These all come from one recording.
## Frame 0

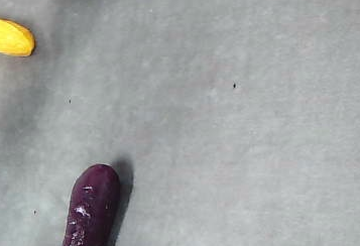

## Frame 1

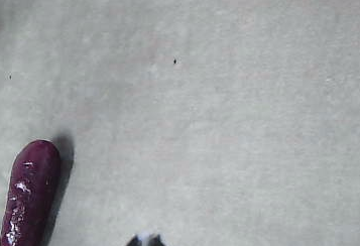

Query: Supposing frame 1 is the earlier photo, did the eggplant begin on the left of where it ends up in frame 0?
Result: Yes
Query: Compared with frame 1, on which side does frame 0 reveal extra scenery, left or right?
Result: Left
